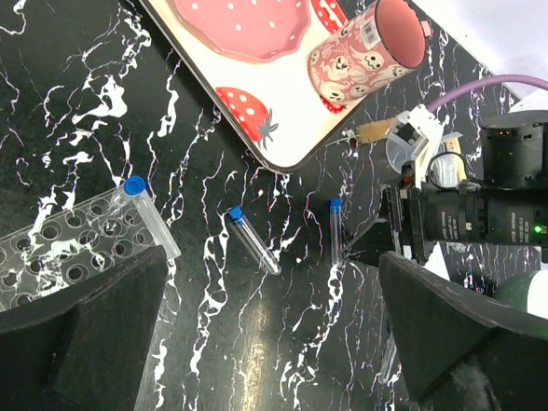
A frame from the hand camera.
Tell which is farther away: the point at (240,144) or the rack located at (54,255).
(1) the point at (240,144)
(2) the rack located at (54,255)
Answer:
1
What's the camera depth reading for the point at (243,5)?
(1) 41.8 centimetres
(2) 87.1 centimetres
Answer:
1
What's the depth of the point at (269,79) in this frame?
(1) 43.4 centimetres
(2) 92.9 centimetres
Answer:
1
Estimate the camera's range to the point at (226,54).
(1) 124.0 centimetres
(2) 40.0 centimetres
(3) 70.4 centimetres
Answer:
2
Estimate the depth separation of the point at (110,62) relative to the point at (411,326).
(1) 22.6 centimetres
(2) 46.9 centimetres
Answer:
1
How distant is the point at (267,134) from the point at (226,54)?
(1) 9.8 centimetres
(2) 5.4 centimetres
(3) 3.0 centimetres
Answer:
1
How far does the point at (267,134) lie from the point of view of this shot?
(1) 26.2 centimetres
(2) 42.0 centimetres
(3) 67.3 centimetres
(4) 16.4 centimetres
Answer:
2
I'm wondering how far the rack located at (54,255) is from the point at (269,79).
(1) 55.7 centimetres
(2) 29.3 centimetres
(3) 105.8 centimetres
Answer:
2
